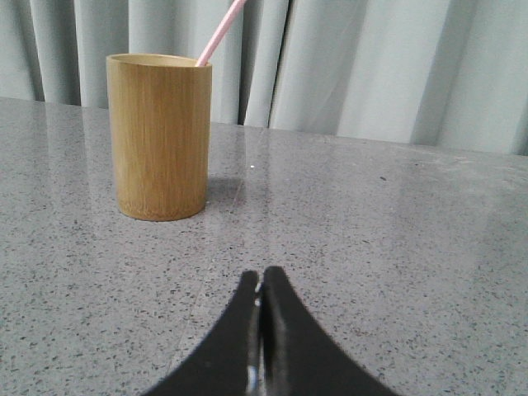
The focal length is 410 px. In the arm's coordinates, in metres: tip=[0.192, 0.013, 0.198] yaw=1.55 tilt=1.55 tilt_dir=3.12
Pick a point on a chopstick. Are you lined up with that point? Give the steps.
Chopstick: at (220, 31)
Where the gripper would land, going straight down: below the picture
Offset right in the picture: about -0.041 m
Offset up in the picture: about 0.270 m
Picture right, in the arm's axes = (cos(yaw), sin(yaw)) = (cos(1.55), sin(1.55)) = (0.021, 1.000)
Picture up, in the arm's axes = (-sin(yaw), cos(yaw)) = (-1.000, 0.021)
Move = offset right * picture right + offset up * picture up = -0.041 * (0.021, 1.000) + 0.270 * (-1.000, 0.021) = (-0.271, -0.035) m
Target = tip + move = (0.192, 0.013) + (-0.271, -0.035) = (-0.079, -0.022) m
Length of the move = sqrt((-0.271)^2 + (-0.035)^2) = 0.273 m
Lined up (within 0.02 m)? 0.273 >= 0.02, so no
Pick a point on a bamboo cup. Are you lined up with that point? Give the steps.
Bamboo cup: at (161, 136)
Where the gripper would land, going straight down: below the picture
Offset right in the picture: about -0.081 m
Offset up in the picture: about 0.208 m
Picture right, in the arm's axes = (cos(yaw), sin(yaw)) = (cos(1.55), sin(1.55)) = (0.021, 1.000)
Picture up, in the arm's axes = (-sin(yaw), cos(yaw)) = (-1.000, 0.021)
Move = offset right * picture right + offset up * picture up = -0.081 * (0.021, 1.000) + 0.208 * (-1.000, 0.021) = (-0.210, -0.077) m
Target = tip + move = (0.192, 0.013) + (-0.210, -0.077) = (-0.018, -0.064) m
Length of the move = sqrt((-0.210)^2 + (-0.077)^2) = 0.224 m
Lined up (within 0.02 m)? 0.224 >= 0.02, so no
